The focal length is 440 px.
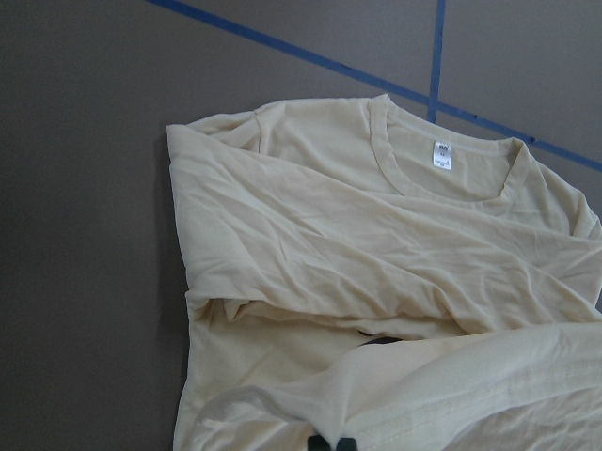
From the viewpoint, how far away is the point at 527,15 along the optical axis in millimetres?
502

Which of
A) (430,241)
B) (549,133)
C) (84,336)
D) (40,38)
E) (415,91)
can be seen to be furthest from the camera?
(549,133)

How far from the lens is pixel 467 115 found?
0.448 meters

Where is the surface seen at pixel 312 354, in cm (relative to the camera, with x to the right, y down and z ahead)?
(0.9, 10.2, 35.2)

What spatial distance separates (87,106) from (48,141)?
3.8cm

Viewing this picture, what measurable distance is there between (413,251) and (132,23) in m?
0.300

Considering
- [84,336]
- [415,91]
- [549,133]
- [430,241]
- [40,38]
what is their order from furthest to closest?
1. [549,133]
2. [415,91]
3. [430,241]
4. [40,38]
5. [84,336]

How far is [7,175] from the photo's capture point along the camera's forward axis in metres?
0.299

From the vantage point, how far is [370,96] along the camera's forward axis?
0.411m

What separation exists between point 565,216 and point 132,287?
43.9 centimetres

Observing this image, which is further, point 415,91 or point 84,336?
point 415,91

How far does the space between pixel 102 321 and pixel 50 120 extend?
0.149 metres

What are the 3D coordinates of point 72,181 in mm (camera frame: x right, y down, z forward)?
(-163, -33, 313)

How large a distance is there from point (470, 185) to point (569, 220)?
13.5cm

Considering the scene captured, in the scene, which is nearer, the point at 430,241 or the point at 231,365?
the point at 231,365

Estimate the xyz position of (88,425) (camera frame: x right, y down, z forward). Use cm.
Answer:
(-14.2, 13.2, 29.1)

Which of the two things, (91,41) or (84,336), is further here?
(91,41)

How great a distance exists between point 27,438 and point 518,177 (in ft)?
1.550

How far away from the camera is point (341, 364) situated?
0.216 metres

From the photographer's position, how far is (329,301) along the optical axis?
14.03 inches

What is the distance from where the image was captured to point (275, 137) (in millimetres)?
370

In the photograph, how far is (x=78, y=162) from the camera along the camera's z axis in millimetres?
316

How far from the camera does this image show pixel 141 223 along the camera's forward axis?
0.324m
